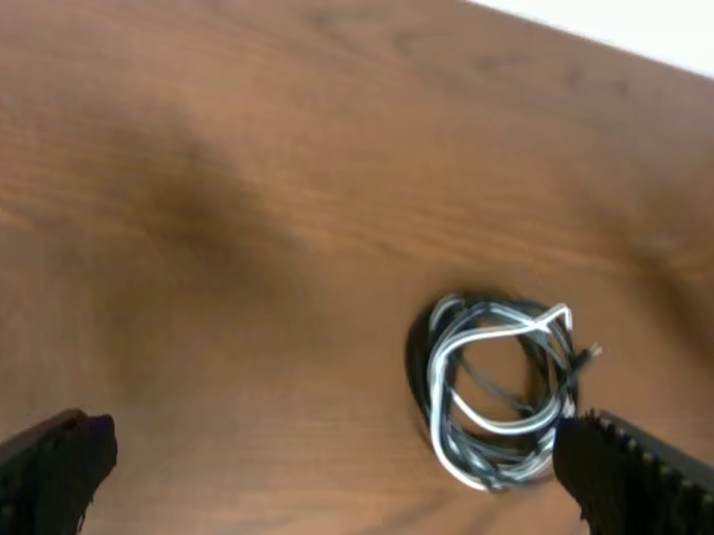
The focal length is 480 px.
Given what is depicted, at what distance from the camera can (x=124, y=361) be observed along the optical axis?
0.293 metres

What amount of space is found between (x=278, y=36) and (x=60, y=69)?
189 mm

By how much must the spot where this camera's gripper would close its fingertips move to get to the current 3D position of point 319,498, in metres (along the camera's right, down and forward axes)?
(-0.020, 0.116, 0.215)

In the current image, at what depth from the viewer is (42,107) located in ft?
1.087

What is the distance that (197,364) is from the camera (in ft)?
1.017

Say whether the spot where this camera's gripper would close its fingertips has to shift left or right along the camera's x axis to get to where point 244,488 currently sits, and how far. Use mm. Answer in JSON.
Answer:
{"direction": "left", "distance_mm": 65}

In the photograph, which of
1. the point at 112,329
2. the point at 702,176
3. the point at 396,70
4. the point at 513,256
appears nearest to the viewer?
the point at 112,329

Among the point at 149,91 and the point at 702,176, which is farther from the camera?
the point at 702,176

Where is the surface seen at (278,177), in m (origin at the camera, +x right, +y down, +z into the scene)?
(-0.063, -0.073, 0.389)

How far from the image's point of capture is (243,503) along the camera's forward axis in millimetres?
292

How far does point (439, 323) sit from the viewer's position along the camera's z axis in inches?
14.92

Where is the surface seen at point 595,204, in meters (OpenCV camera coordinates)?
(0.262, -0.070, 0.539)

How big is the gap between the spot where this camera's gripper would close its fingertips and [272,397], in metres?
0.239

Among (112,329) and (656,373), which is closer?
(112,329)

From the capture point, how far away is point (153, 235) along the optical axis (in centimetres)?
33.0

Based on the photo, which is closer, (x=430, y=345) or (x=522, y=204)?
(x=430, y=345)

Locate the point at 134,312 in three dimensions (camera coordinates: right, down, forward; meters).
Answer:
(-0.144, 0.029, 0.306)

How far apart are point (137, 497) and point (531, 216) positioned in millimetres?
416

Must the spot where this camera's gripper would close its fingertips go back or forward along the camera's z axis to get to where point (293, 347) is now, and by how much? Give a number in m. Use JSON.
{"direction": "forward", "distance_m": 0.246}

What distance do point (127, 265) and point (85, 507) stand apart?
26.0cm

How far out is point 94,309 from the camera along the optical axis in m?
0.297

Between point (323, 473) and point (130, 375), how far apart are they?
0.457 feet

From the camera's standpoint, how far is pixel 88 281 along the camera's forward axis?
302 millimetres

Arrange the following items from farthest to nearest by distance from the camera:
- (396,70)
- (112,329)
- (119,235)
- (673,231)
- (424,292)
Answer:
1. (673,231)
2. (396,70)
3. (424,292)
4. (119,235)
5. (112,329)

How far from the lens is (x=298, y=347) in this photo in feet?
1.125

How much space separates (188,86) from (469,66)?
12.30 inches

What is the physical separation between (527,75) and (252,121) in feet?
1.164
